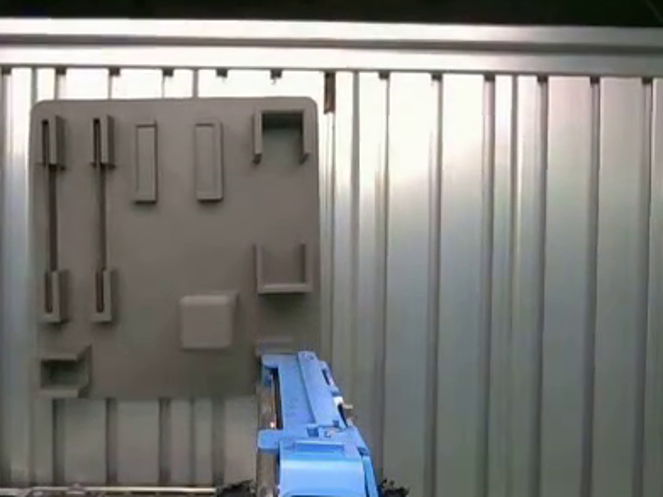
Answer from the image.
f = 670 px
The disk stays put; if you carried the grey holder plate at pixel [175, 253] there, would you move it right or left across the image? right
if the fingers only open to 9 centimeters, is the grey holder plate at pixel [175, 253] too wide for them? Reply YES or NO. YES
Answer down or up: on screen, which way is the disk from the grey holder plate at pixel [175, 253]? down
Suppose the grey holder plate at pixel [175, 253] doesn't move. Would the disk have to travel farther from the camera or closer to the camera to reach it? farther
